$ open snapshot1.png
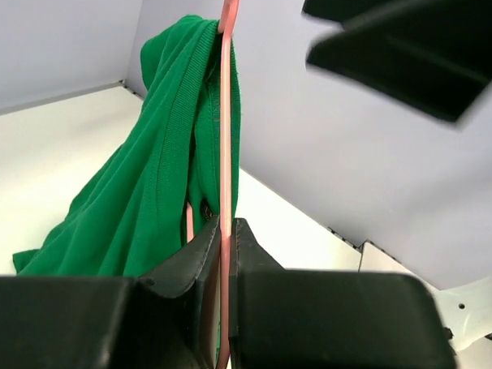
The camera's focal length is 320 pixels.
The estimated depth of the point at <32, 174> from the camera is 19.2 inches.
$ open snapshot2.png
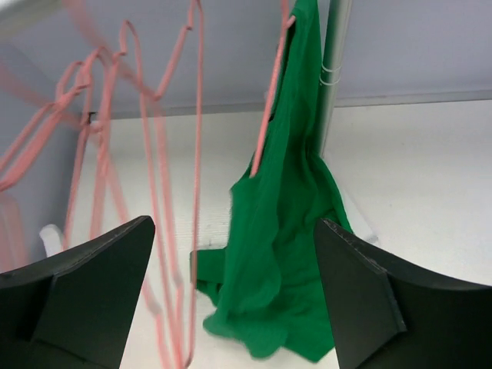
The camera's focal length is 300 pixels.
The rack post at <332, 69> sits 12.8 inches from the camera.
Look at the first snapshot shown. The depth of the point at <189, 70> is 6.3 inches.
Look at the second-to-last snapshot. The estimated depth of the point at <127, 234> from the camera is 7.4 inches.
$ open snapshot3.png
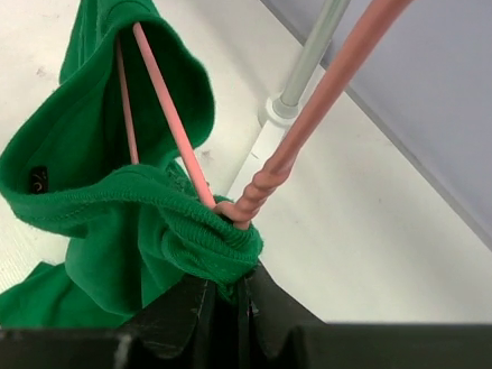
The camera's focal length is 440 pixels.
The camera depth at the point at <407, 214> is 24.2 inches.
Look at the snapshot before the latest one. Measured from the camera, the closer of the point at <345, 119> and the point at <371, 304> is the point at <371, 304>.
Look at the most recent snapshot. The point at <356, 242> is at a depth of 22.5 inches.
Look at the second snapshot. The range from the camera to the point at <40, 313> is 2.7 inches.
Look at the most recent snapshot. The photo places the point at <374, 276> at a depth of 21.9 inches.
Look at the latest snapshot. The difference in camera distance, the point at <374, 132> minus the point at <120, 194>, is 21.6 inches.
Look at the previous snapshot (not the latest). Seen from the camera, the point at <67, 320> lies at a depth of 3.1 inches.
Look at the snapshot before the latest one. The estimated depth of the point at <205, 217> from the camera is 22.5 inches.
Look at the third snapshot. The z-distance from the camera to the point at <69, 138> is 6.9 inches.
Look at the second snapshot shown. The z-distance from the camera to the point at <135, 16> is 18.9 inches.
